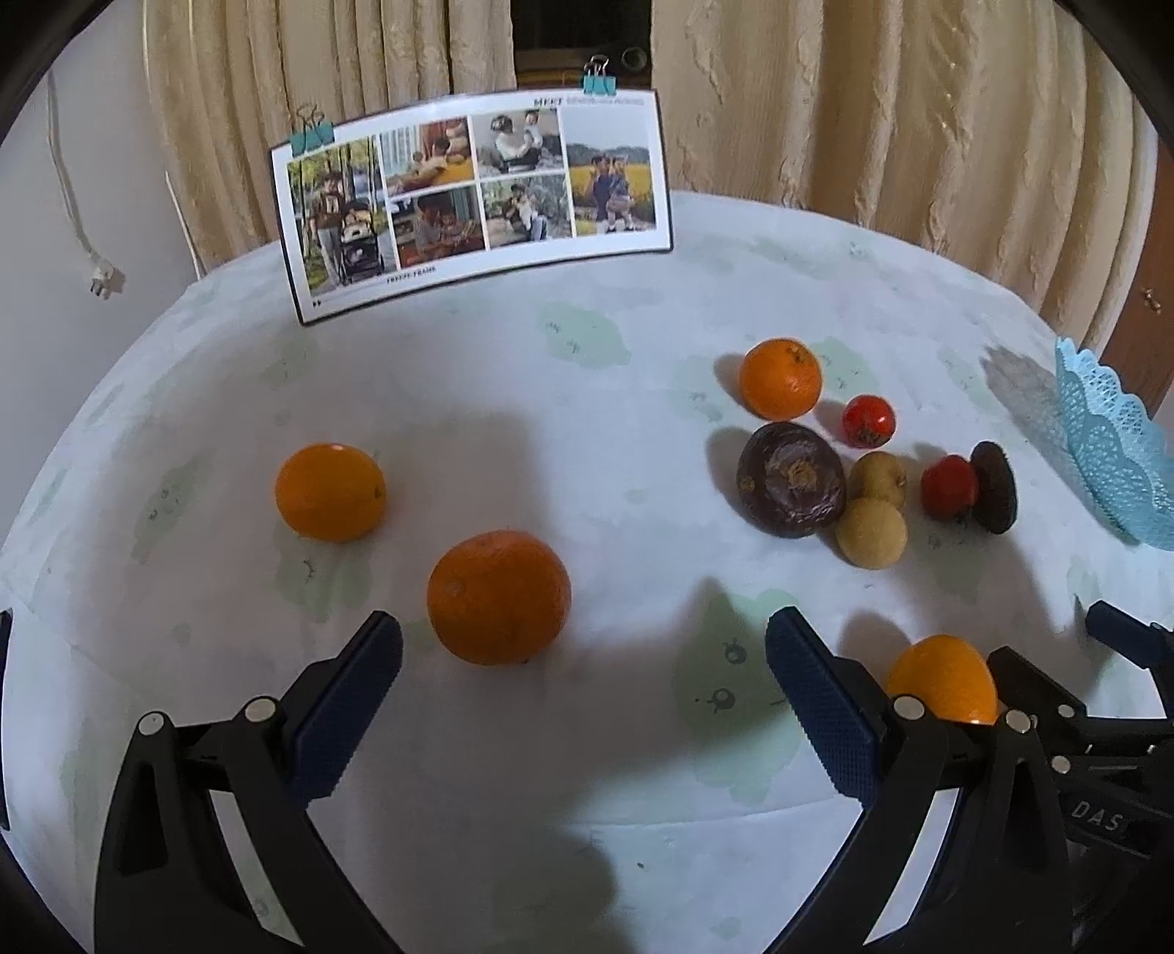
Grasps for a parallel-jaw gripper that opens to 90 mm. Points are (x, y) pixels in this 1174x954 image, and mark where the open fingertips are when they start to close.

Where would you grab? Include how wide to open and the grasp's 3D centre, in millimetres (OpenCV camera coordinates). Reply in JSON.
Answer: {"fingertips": [[409, 647], [603, 577]], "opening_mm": 62, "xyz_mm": [-22, 38, 128]}

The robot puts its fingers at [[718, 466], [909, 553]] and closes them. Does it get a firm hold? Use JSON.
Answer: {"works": true}

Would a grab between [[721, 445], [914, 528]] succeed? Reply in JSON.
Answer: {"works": true}

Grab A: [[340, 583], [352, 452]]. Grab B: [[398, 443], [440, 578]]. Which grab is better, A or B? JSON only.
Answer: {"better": "A", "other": "slips"}

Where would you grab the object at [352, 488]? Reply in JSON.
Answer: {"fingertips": [[263, 538], [431, 481]]}

